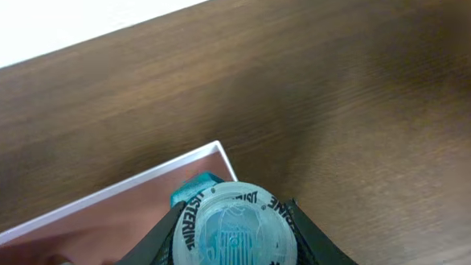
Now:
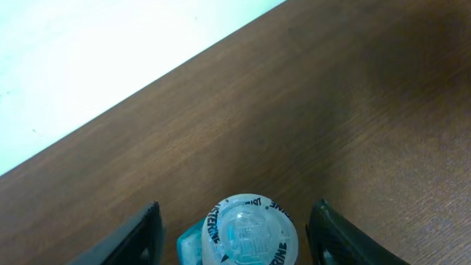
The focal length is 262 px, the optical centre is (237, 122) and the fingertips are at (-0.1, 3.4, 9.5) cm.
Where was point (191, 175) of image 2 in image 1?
[185, 106]
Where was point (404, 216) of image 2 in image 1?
[360, 179]
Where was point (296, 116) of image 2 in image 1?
[293, 75]
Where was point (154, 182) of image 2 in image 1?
[149, 105]
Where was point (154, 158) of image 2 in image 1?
[154, 84]
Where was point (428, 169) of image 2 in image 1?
[392, 146]
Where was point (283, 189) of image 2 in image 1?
[264, 135]
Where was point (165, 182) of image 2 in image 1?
[159, 107]
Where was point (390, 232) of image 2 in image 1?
[344, 189]
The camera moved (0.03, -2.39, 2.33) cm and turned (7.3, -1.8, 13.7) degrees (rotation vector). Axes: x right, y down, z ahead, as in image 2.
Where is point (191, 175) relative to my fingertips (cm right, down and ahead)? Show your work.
In image 1: (185, 106)
Lens distortion: small
Corrected for the turn = (185, 106) rotated by (-7.3, 1.8, -13.7) degrees = (195, 151)
Disparity in y = 151 - 175 = -24 px
Pixels from centre = 151 - 122 = 29 px
Depth = (focal length × move down - pixels from centre × move ahead) / disparity = (262 × (-2.39) - 29 × 2.33) / (-24) = (-626.18 - 67.57) / (-24) = -693.75 / (-24) = 28.9 cm
Right of the camera ≈ -5.1 cm
Down from the camera ≈ 6.0 cm
Offset = (right, down, depth) - fingertips = (-5.1, 6.0, 28.9) - (-0.1, 3.4, 9.5) = (-5.0, 2.6, 19.4) cm
Between the fingers? no
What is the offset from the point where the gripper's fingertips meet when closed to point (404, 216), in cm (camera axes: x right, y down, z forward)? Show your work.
In image 1: (360, 179)
Lens distortion: small
Corrected for the turn = (360, 179) rotated by (-7.3, 1.8, -13.7) degrees = (389, 182)
Disparity in y = 182 - 216 = -34 px
Pixels from centre = 182 - 122 = 60 px
Depth = (focal length × move down - pixels from centre × move ahead) / disparity = (262 × (-2.39) - 60 × 2.33) / (-34) = (-626.18 - 139.8) / (-34) = -765.98 / (-34) = 22.5 cm
Right of the camera ≈ 14.5 cm
Down from the camera ≈ 8.2 cm
Offset = (right, down, depth) - fingertips = (14.5, 8.2, 22.5) - (-0.1, 3.4, 9.5) = (14.6, 4.8, 13.0) cm
Between the fingers? no
